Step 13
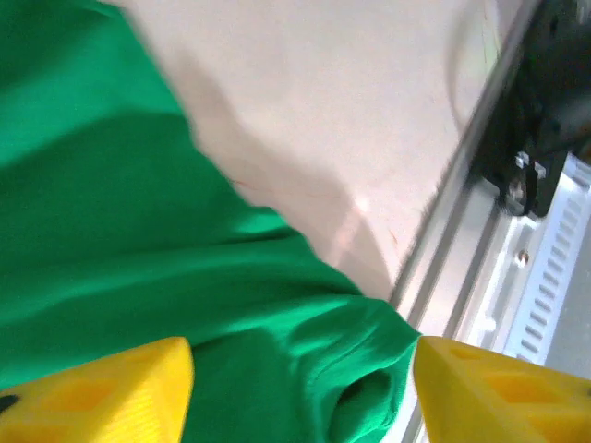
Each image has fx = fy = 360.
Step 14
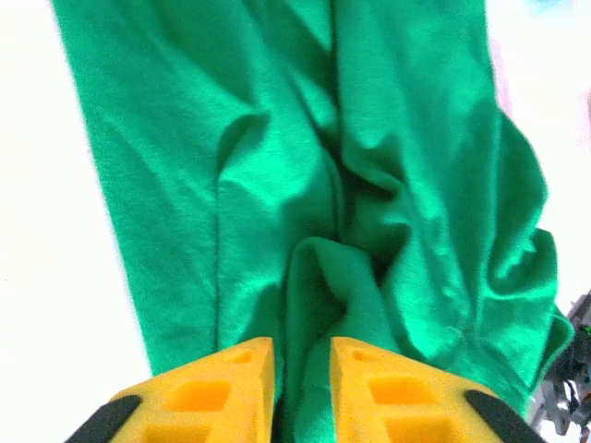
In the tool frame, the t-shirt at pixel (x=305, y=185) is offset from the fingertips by 0.2 cm to the right, 2.1 cm up and 7.1 cm forward.
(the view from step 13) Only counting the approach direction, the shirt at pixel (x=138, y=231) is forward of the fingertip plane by 8.4 cm.
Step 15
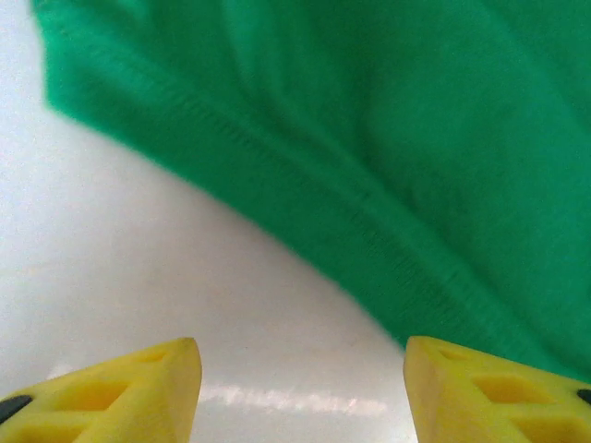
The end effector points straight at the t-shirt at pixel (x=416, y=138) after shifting 3.6 cm to the right and 4.6 cm up.
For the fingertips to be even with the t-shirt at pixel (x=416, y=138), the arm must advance 4.6 cm.
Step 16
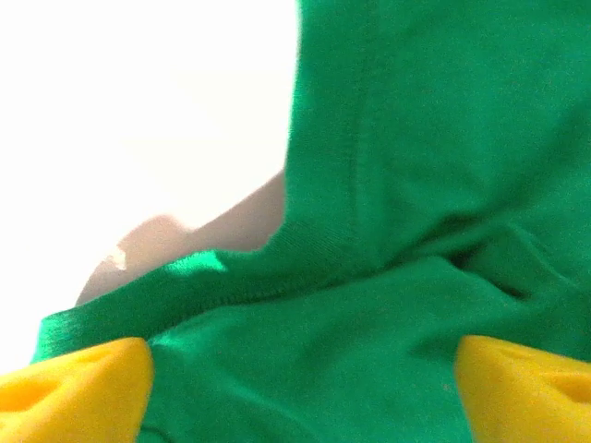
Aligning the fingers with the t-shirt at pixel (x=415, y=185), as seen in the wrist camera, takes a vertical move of 3.4 cm up.
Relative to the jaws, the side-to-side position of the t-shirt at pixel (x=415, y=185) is 3.4 cm to the right.
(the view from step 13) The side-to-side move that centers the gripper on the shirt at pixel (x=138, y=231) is 7.7 cm to the left.
